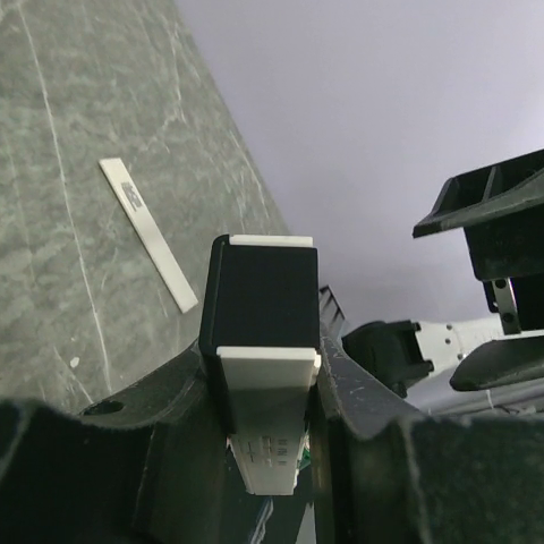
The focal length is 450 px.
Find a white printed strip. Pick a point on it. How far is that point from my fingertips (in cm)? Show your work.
Where the fingertips would meet: pixel (273, 327), depth ≈ 14.9 cm
White printed strip: pixel (122, 184), depth ≈ 39.2 cm
Forward = object depth - fingertip depth = 39.2 - 14.9 = 24.3 cm
Right of the fingertips ≈ -14.3 cm
Down from the fingertips ≈ -9.8 cm
Straight-line distance = √(forward² + right² + down²) = √(24.3² + (-14.3)² + (-9.8)²) = 29.8 cm
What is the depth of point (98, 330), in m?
0.310
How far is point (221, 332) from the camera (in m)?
0.083
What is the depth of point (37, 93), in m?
0.348
